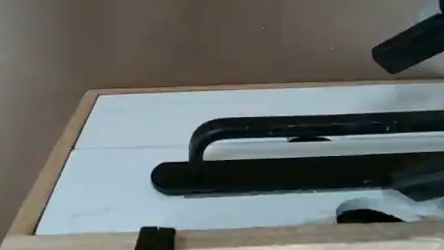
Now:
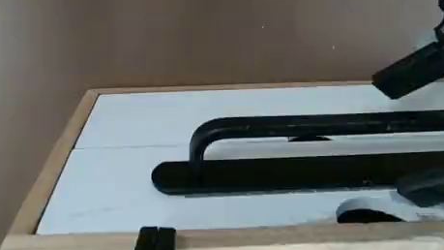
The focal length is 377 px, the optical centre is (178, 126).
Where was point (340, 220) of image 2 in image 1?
[339, 220]
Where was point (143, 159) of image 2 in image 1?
[143, 159]
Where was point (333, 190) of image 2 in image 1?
[332, 190]
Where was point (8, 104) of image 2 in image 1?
[6, 105]
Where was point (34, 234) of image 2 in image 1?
[33, 234]
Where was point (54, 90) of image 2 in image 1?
[52, 91]
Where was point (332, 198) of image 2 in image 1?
[331, 198]
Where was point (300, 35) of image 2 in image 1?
[297, 36]
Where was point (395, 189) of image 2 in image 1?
[394, 189]
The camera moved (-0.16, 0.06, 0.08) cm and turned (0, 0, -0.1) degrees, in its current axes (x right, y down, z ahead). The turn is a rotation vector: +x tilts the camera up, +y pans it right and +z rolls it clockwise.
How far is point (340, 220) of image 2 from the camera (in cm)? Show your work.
In image 1: (339, 220)
Lens distortion: small
With the camera's turn undone = (339, 220) rotated by (0, 0, 0.1) degrees = (339, 220)
Parallax in x = 339 - 340 = -1 px, too small to triangulate
Depth by eye ≈ 17.2 cm
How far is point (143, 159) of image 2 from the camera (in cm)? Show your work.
In image 1: (143, 159)
Lens distortion: small
With the camera's turn undone = (143, 159) rotated by (0, 0, 0.1) degrees = (143, 159)
Parallax in x = 143 - 143 = 0 px, too small to triangulate
Depth by eye ≈ 22.8 cm
